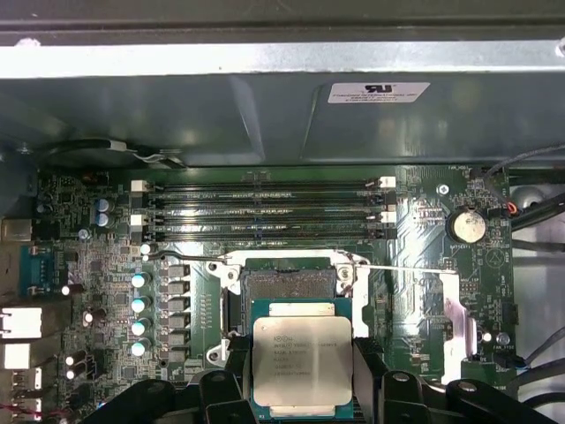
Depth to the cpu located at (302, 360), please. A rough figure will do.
About 0.14 m.
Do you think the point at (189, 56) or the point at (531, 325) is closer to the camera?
The point at (189, 56).
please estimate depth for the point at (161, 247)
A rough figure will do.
About 0.22 m.
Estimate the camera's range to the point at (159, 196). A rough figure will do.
About 0.22 m.
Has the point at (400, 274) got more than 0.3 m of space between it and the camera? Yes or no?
No.
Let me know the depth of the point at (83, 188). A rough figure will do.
About 0.22 m.
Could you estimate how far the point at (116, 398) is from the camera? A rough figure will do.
About 0.10 m.
